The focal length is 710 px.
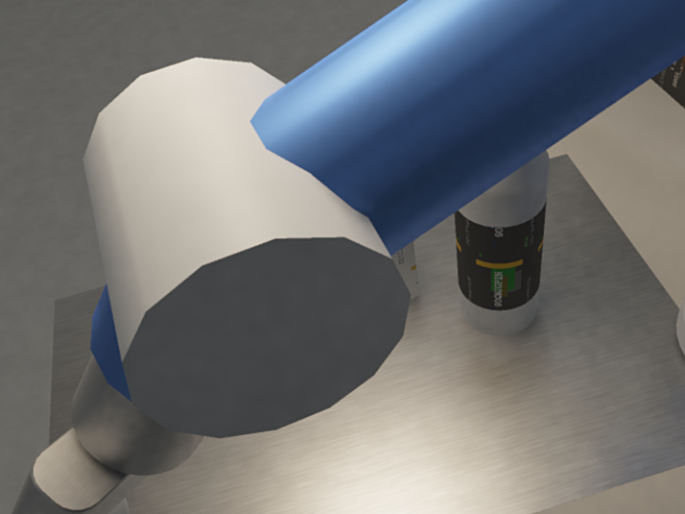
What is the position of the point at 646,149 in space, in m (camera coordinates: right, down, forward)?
(0.344, -0.122, 0.806)

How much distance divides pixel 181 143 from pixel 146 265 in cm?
5.0

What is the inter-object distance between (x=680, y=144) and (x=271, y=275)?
27.93 inches

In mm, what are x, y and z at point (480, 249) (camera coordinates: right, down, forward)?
(115, -6, 594)

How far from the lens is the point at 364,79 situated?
0.252 meters

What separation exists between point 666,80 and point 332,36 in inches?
83.64

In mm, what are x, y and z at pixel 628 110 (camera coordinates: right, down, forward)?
(341, -175, 848)

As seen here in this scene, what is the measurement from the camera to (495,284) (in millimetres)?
621

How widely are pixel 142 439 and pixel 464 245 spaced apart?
1.169 ft

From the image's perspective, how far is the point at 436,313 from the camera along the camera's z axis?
27.78 inches

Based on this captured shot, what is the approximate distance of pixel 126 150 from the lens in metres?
0.267

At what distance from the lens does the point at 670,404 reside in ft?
1.979

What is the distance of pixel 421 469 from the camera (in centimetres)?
60.1

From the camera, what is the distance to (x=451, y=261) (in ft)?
2.449

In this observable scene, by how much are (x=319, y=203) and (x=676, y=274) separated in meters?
0.565

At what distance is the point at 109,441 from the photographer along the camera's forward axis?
1.079ft

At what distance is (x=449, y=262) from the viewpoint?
746mm

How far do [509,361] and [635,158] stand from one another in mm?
312
